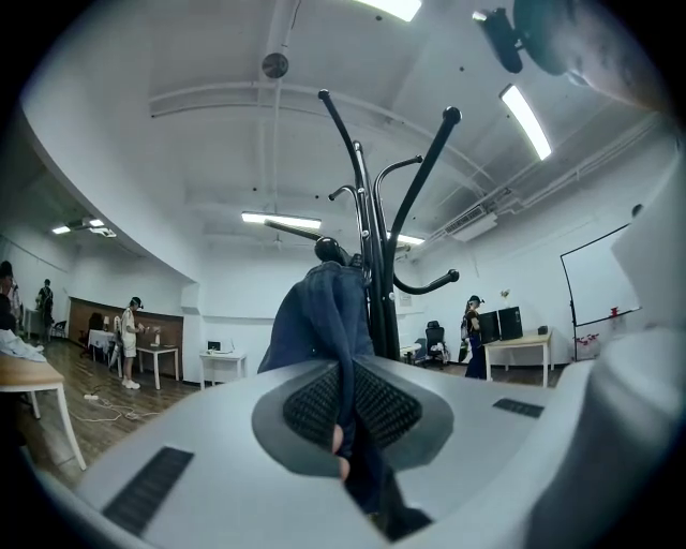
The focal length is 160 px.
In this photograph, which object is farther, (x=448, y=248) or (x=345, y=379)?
(x=448, y=248)

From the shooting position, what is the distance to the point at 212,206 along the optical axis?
94.19 inches

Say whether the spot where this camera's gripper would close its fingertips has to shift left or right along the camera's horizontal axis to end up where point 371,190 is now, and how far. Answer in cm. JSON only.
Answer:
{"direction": "right", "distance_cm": 4.7}

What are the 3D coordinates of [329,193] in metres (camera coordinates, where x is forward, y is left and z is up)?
(2.572, 0.229, 1.387)

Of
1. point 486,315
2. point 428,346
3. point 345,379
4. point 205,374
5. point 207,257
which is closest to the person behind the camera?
point 345,379

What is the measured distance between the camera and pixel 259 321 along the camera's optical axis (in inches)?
119.65

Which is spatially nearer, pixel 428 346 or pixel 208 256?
pixel 208 256

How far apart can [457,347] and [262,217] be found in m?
4.852

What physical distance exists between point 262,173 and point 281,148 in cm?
49.5

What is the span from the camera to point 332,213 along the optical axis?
303.6cm

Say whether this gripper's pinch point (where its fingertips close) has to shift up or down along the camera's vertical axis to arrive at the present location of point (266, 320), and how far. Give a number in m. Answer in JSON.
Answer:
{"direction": "down", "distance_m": 0.875}

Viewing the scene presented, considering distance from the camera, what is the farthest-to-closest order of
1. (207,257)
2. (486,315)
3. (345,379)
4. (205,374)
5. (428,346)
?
(428,346) → (207,257) → (205,374) → (486,315) → (345,379)

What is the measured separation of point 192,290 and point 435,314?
18.957 ft

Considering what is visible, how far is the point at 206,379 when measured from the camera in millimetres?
2303

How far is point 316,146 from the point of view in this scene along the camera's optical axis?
1761 mm

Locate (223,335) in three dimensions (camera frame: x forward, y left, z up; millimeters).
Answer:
(2722, 2412, -1215)

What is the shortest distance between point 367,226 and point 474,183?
3228mm

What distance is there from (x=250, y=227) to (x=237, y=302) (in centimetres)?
159.3

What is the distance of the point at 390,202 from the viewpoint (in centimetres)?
281.6

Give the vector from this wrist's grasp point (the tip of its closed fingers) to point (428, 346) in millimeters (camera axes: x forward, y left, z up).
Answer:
(3581, -2183, -1802)

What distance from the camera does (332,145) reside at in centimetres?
176.5

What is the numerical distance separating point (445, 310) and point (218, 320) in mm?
5239

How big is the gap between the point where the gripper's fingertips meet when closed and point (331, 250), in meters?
0.079

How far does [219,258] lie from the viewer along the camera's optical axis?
9.837ft

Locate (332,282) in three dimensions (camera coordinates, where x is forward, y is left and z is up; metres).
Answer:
(0.104, 0.007, -0.005)

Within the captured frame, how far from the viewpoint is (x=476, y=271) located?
298.7 centimetres

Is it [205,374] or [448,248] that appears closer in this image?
[205,374]
